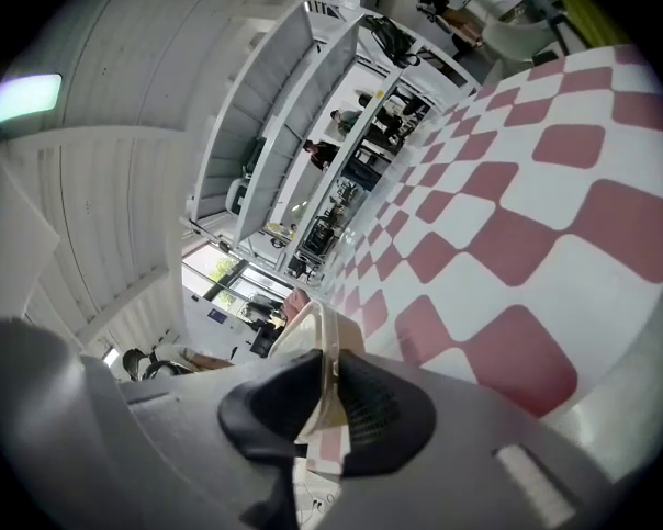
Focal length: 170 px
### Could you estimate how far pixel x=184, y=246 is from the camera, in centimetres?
Roughly 445.5 cm

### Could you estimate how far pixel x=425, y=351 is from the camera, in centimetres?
Roughly 15.7 cm

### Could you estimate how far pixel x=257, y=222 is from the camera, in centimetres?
Roughly 142.3 cm

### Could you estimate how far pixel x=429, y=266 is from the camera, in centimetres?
Roughly 21.7 cm

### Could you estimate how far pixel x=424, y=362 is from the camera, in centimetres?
Roughly 15.0 cm

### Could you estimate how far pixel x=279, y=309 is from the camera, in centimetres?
Roughly 469.8 cm

